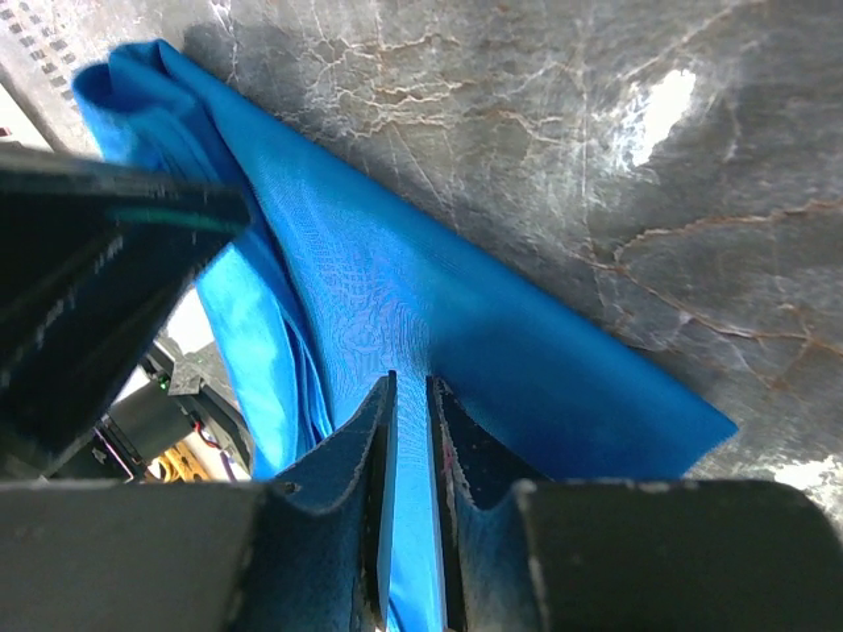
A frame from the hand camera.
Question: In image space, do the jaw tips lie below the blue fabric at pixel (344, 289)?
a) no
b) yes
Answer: b) yes

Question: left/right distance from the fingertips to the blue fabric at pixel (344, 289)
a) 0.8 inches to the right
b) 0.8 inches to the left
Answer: b) 0.8 inches to the left

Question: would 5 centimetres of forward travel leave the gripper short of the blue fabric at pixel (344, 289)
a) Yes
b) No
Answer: b) No

